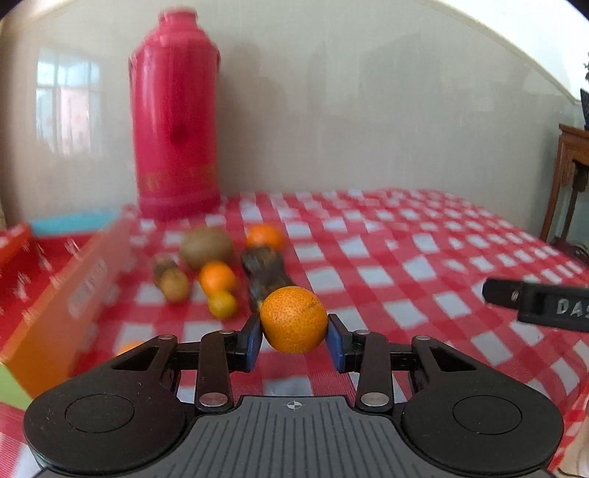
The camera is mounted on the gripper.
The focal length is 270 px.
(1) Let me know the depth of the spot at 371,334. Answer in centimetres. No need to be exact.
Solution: about 10 centimetres
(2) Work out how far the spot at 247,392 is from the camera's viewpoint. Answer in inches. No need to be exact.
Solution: about 6 inches
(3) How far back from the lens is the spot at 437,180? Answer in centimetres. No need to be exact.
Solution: about 63 centimetres
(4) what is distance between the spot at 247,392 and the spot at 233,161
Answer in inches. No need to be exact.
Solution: about 18 inches
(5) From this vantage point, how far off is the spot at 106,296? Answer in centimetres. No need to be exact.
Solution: about 22 centimetres
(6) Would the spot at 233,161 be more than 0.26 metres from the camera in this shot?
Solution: yes
